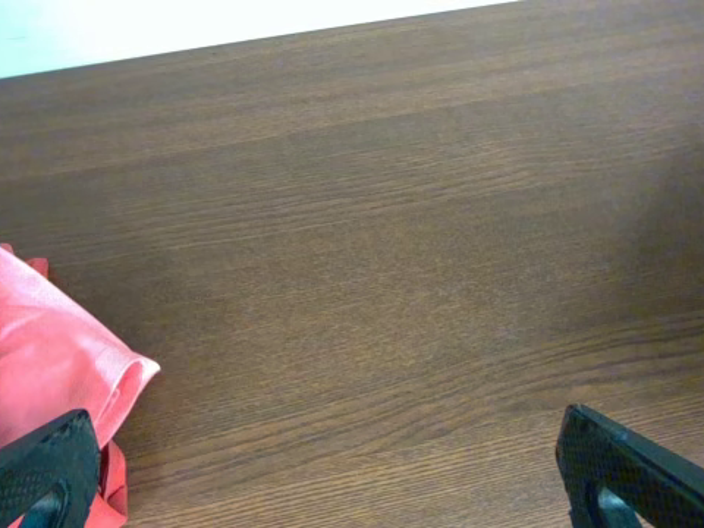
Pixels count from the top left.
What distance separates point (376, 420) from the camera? It's about 11.6 inches away.
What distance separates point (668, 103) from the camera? It's about 17.8 inches away.
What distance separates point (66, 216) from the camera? It's about 14.8 inches away.
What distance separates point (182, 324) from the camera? It's about 12.8 inches away.
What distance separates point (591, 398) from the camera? It's about 12.0 inches away.
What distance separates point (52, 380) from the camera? It's about 9.3 inches away.
